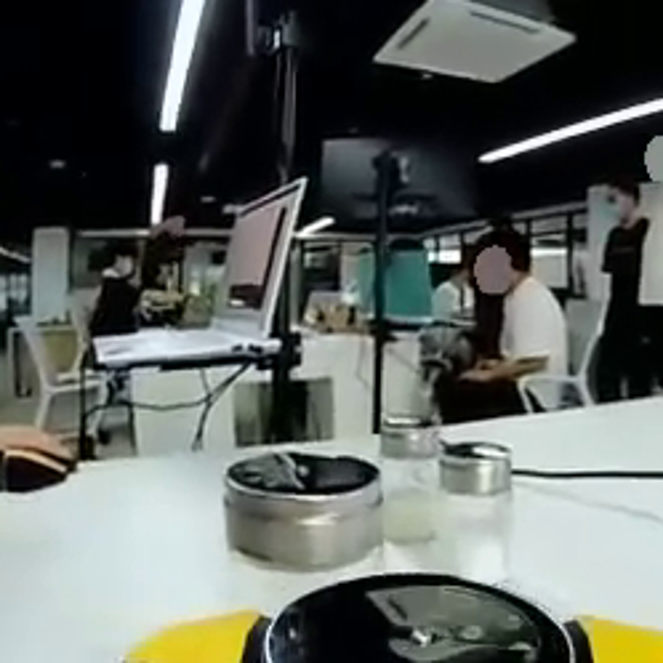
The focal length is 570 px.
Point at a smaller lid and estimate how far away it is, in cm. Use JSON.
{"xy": [472, 464], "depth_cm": 33.2}
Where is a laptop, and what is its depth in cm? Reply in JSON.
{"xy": [254, 296], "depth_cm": 84.8}
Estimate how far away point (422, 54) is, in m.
3.004
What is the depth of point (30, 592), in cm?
28.0
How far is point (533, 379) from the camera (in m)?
2.243
